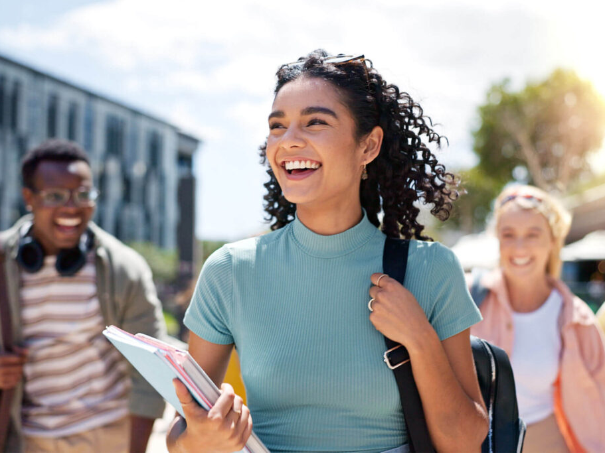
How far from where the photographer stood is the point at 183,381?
1.38 meters

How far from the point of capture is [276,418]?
171cm

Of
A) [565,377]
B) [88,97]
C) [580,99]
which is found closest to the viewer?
[565,377]

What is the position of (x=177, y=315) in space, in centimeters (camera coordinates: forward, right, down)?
(873, -177, 126)

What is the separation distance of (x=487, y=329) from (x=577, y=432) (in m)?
0.62

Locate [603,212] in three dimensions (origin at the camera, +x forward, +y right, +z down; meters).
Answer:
(23.81, 11.44, -0.53)

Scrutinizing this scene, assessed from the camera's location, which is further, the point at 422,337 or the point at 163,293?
the point at 163,293

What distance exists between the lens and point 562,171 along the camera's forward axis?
28887 millimetres

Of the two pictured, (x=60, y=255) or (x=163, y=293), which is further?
(x=163, y=293)

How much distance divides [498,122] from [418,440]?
30.7 metres

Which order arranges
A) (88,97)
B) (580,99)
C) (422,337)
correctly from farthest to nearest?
(88,97)
(580,99)
(422,337)

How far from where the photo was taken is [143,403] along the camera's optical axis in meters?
3.06

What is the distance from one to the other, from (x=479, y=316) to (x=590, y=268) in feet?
95.1

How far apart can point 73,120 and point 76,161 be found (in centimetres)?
4246

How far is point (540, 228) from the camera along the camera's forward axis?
3386mm

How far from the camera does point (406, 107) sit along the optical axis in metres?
2.05

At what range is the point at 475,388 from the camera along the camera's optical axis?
1761mm

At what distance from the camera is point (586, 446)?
298cm

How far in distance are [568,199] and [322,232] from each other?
95.5ft

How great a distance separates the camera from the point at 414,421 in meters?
1.65

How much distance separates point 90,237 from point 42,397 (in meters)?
0.86

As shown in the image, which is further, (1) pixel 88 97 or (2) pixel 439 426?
(1) pixel 88 97

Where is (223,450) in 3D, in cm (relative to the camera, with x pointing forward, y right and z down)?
(147, -19, 53)
